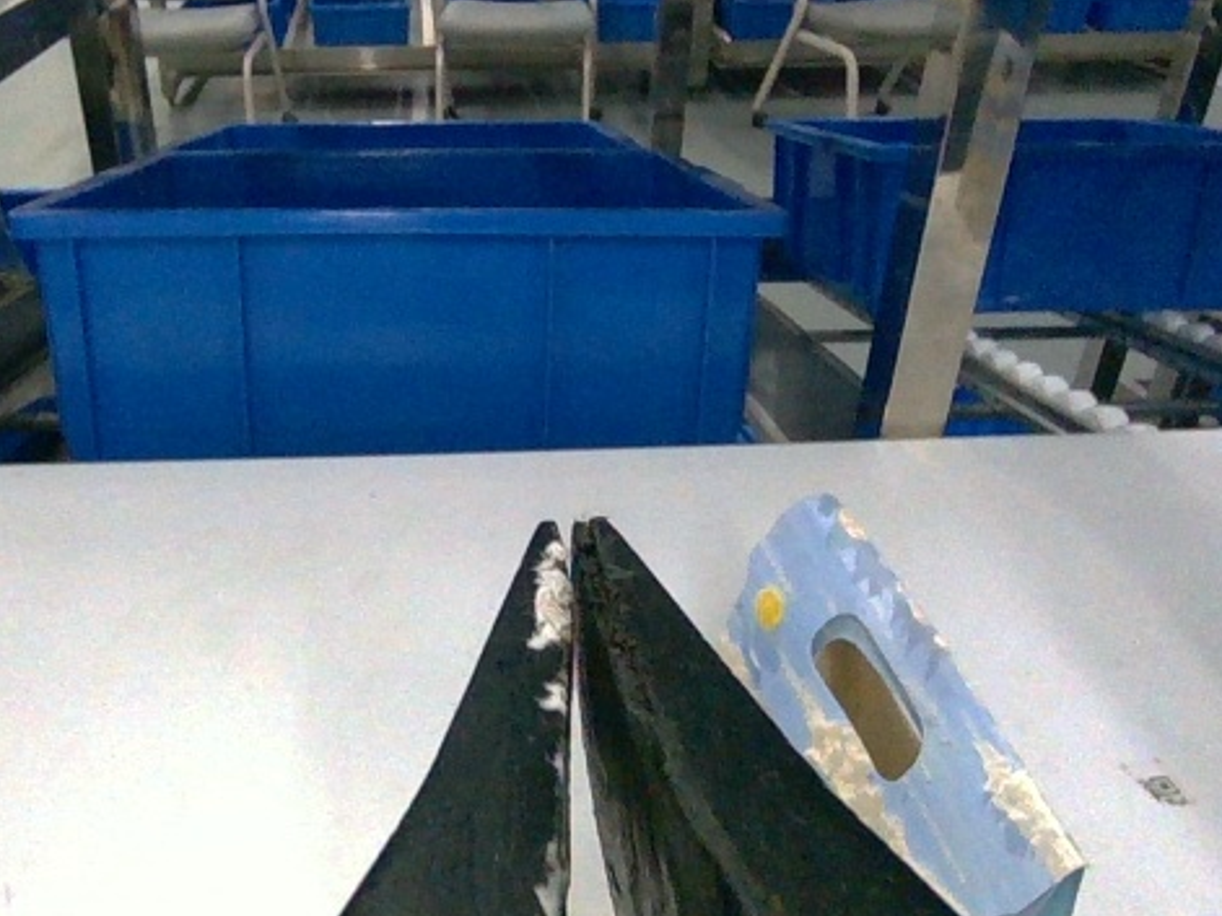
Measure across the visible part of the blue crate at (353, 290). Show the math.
Actual size ≈ 43.8 cm
Edge pixels: (44, 298), (755, 280)
Size in pixels = √((755 - 44)² + (298 - 280)²) = 711 px
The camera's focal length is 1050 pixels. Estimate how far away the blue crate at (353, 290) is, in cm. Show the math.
Depth = focal length × actual size / size in pixels = 1050 × 43.8 / 711 = 64.7 cm
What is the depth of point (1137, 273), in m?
1.052
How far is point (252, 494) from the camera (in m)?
0.576
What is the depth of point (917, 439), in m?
0.610
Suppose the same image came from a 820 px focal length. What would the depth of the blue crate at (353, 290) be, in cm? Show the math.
Depth = focal length × actual size / size in pixels = 820 × 43.8 / 711 = 50.5 cm
